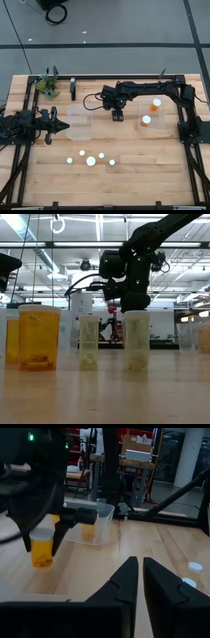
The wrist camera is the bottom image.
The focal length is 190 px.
The amber bottle at (x=42, y=547) sideways from the fingers: how far?
=> 16.3 centimeters to the left.
If the hand keeps moving straight where it points, how far until the fingertips are level with the amber bottle at (x=42, y=547)?
=> 21.7 centimeters.
